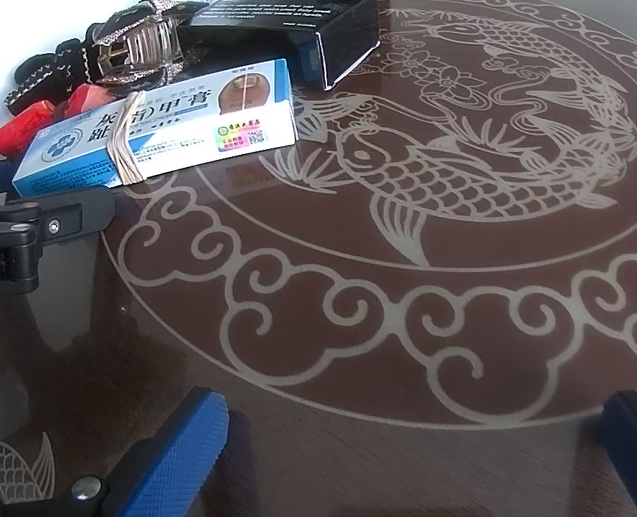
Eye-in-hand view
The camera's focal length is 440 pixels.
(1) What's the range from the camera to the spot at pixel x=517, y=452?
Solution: 3.9 in
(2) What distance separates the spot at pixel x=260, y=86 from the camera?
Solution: 7.1 in
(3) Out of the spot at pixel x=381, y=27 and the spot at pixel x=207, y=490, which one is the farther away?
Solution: the spot at pixel x=381, y=27
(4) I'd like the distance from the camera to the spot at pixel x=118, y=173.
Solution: 7.4 in
